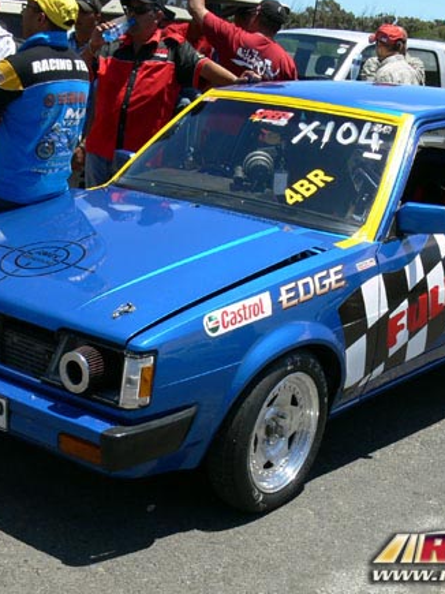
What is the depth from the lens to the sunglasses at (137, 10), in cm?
516.0
